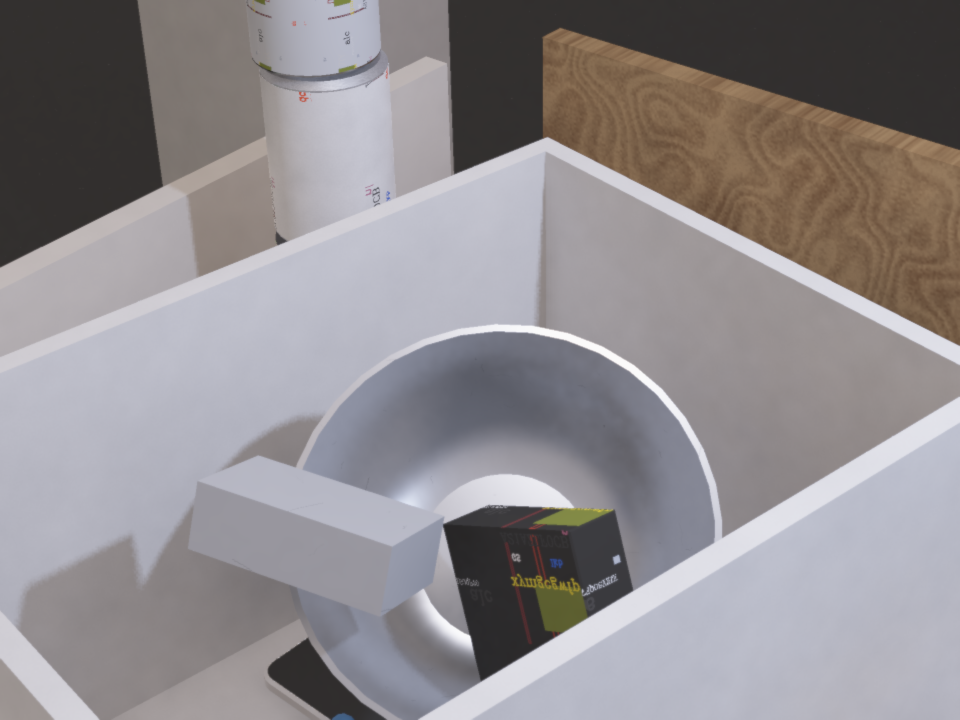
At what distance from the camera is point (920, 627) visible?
2.531ft

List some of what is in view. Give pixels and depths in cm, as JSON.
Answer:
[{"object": "box", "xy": [533, 575], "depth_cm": 73.6}, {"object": "block", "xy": [316, 534], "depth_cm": 71.6}]

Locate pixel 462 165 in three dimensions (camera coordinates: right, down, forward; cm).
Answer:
(-2.9, -32.5, 299.4)

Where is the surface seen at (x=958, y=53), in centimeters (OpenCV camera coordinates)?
(88.6, -56.8, 332.1)

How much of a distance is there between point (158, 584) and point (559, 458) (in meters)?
0.208

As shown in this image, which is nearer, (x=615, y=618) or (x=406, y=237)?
(x=615, y=618)

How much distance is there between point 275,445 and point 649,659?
11.82 inches

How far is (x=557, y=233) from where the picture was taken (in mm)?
940

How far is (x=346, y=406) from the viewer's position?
0.800 metres

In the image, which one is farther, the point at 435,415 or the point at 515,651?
the point at 435,415

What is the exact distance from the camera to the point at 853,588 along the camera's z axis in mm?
717

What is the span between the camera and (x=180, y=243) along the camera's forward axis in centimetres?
113.2

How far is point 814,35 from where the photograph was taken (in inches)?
134.01

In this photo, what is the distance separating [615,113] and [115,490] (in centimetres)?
55.1

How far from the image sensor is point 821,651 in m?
0.722

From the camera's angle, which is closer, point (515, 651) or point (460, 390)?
point (515, 651)

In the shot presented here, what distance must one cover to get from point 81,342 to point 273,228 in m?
0.423

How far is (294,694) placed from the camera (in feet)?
2.926
